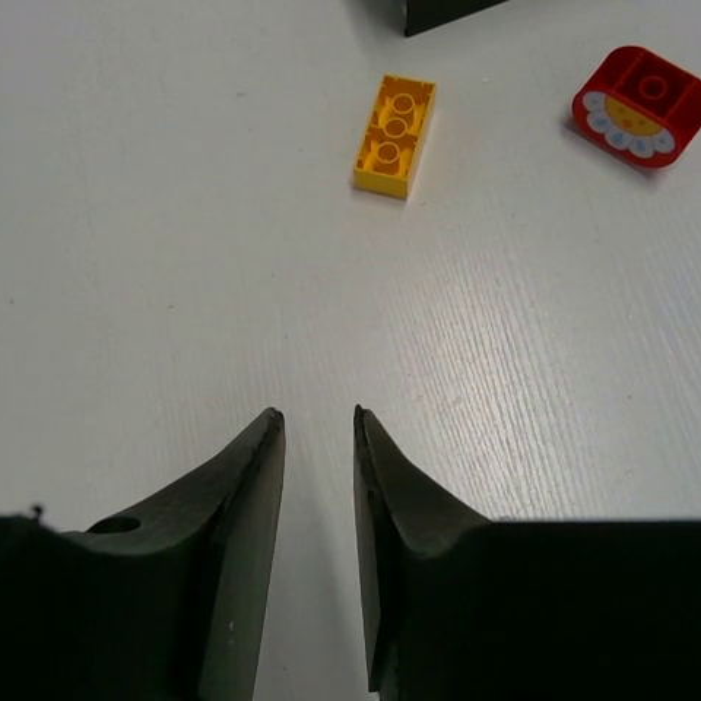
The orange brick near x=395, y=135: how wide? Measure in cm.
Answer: About 3.2 cm
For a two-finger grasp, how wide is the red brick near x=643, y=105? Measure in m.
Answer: About 0.064 m
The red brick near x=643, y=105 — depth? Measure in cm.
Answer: About 29.5 cm
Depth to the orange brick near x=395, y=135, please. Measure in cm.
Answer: About 33.3 cm
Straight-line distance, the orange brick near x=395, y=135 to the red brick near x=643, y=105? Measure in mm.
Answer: About 132 mm
